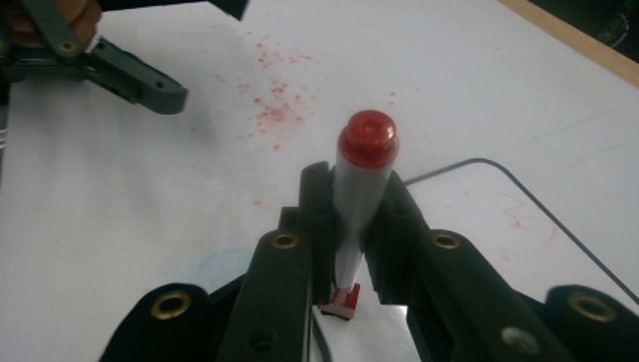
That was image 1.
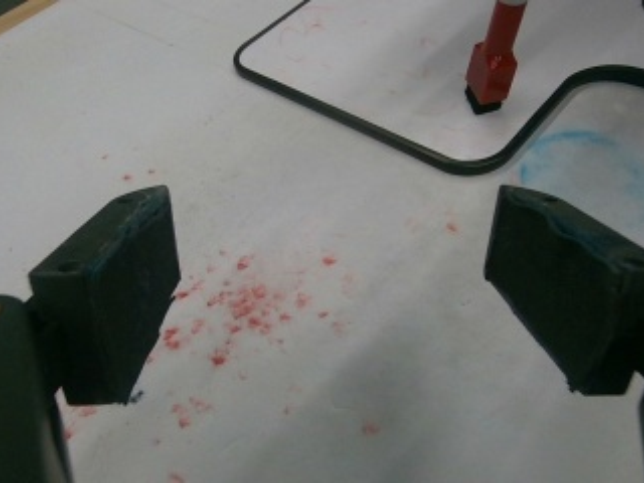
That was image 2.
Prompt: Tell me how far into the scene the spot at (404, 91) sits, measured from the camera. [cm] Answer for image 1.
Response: approximately 27 cm

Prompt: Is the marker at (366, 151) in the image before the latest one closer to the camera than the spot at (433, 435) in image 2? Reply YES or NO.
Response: YES

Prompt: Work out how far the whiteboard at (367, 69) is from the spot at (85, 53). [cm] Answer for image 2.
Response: approximately 20 cm

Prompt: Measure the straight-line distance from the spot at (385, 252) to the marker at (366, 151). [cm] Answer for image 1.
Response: approximately 3 cm

